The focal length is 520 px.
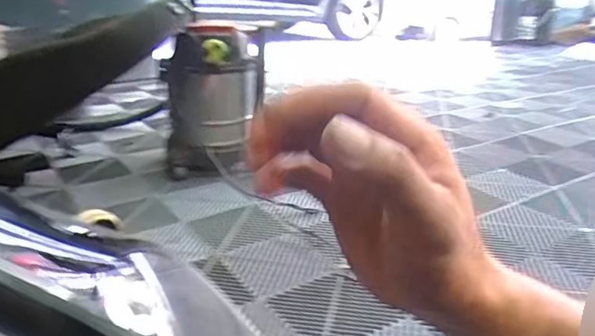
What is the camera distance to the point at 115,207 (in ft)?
4.609

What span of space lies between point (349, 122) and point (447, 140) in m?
1.656

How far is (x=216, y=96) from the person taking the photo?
4.758ft

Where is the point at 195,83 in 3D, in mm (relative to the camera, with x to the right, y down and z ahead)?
(-279, -233, 1426)

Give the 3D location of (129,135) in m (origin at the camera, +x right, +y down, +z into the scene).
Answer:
(-0.620, -0.122, 1.940)

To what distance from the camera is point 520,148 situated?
170.3 cm

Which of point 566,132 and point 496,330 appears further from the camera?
point 566,132

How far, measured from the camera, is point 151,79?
8.048 feet

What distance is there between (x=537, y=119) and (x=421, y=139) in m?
1.940

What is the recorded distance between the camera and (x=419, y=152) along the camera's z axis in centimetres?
23.3

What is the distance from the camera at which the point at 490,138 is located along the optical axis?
1792 mm

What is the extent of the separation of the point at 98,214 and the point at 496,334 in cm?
60.1

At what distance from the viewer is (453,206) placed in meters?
0.217

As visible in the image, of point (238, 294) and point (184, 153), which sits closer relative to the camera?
point (238, 294)

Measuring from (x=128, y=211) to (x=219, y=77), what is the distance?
436mm

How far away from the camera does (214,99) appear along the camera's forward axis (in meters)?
1.454

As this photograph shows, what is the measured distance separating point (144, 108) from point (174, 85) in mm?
727

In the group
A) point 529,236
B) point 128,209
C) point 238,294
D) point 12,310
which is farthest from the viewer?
point 128,209

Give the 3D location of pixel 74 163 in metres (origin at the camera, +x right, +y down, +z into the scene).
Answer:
(-0.709, -0.015, 1.677)

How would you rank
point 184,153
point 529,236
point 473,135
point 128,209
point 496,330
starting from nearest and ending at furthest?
1. point 496,330
2. point 529,236
3. point 128,209
4. point 184,153
5. point 473,135

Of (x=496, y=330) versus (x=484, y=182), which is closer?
(x=496, y=330)

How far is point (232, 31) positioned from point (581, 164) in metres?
1.128

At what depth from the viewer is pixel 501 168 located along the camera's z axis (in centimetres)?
154.0
